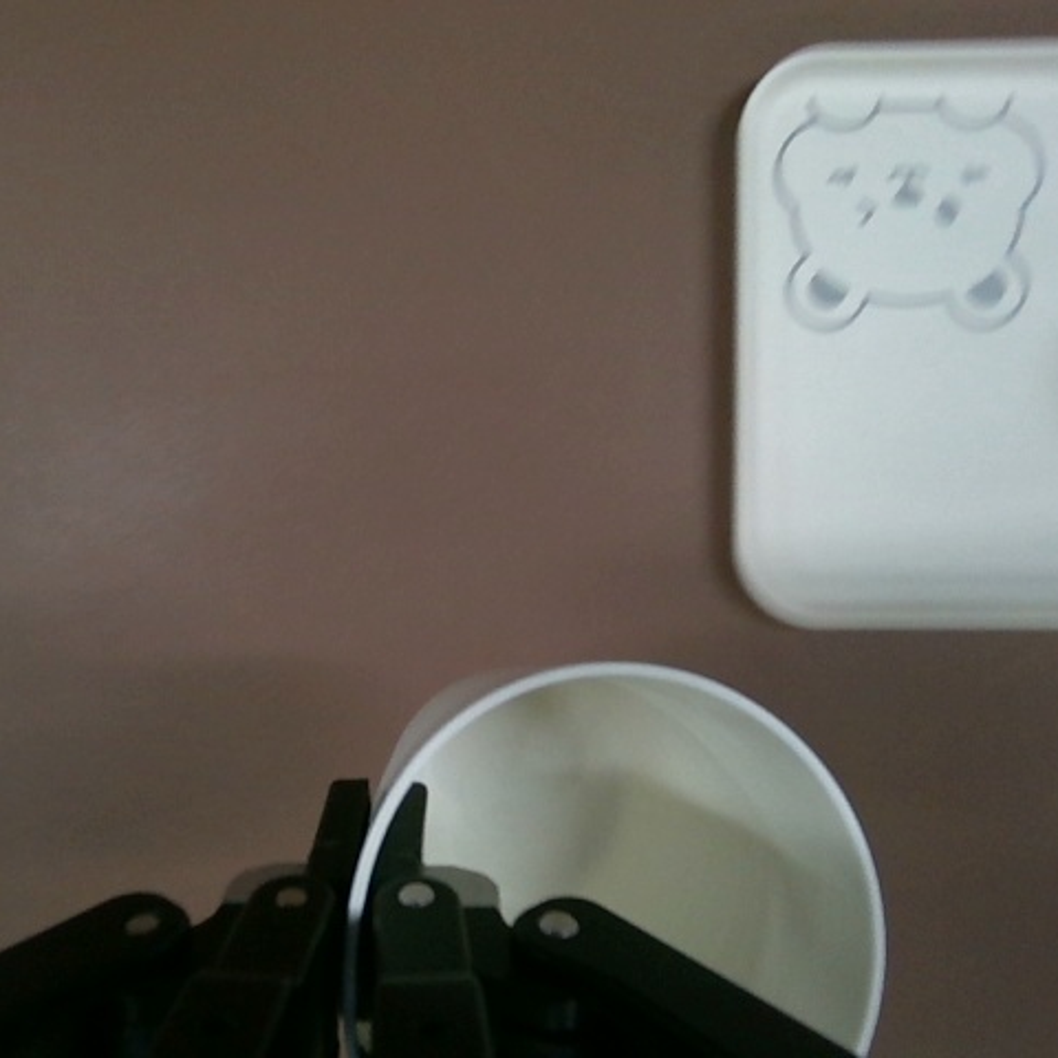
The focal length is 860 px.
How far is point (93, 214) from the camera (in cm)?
34.8
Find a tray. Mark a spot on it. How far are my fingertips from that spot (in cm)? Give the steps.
Where the fingertips would meet: pixel (374, 861), depth ≈ 16.4 cm
Tray: pixel (951, 486), depth ≈ 33.4 cm
Forward = object depth - fingertip depth = 33.4 - 16.4 = 17.0 cm
Right of the fingertips ≈ 21.6 cm
Down from the fingertips ≈ -8.3 cm
Straight-line distance = √(forward² + right² + down²) = √(17.0² + 21.6² + (-8.3)²) = 28.7 cm
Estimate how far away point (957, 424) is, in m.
0.334
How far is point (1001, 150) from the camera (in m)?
0.332
